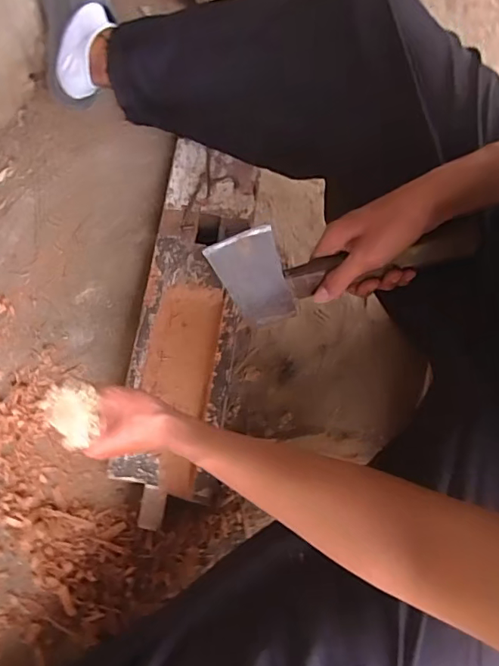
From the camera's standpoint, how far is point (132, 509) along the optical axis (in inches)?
24.69

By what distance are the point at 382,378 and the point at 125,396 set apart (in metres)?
0.397

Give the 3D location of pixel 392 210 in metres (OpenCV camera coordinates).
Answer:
(0.115, -0.101, 0.452)

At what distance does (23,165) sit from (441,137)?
65.0cm

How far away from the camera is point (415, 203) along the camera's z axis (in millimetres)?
446

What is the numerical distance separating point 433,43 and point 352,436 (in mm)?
471

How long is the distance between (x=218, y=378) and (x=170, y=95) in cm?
42.4

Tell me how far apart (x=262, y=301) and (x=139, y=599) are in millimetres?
394

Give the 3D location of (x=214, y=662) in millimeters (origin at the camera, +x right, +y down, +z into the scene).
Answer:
(-33, 275, 386)

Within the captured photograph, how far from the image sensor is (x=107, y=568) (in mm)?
582

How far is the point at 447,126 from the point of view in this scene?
58.6cm

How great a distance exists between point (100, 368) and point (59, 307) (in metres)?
0.117

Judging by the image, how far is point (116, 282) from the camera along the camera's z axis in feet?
2.479

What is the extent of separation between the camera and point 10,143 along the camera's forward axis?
84.0 cm

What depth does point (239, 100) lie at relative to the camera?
2.326ft

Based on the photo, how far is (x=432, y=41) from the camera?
1.925 feet

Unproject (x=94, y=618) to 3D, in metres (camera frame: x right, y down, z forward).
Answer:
(-0.196, 0.355, 0.557)

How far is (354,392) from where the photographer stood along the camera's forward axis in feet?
2.372
